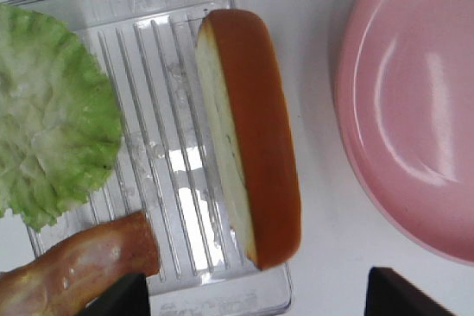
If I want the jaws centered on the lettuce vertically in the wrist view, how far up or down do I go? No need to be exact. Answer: up: 2 centimeters
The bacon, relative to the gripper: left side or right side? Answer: left
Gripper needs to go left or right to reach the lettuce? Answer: left
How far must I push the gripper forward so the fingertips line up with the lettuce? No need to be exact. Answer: 14 centimeters
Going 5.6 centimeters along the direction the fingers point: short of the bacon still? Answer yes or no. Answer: yes
